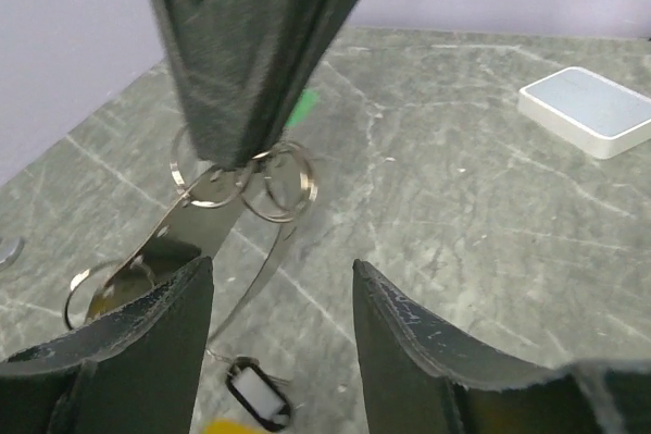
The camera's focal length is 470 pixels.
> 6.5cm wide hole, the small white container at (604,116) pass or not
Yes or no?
No.
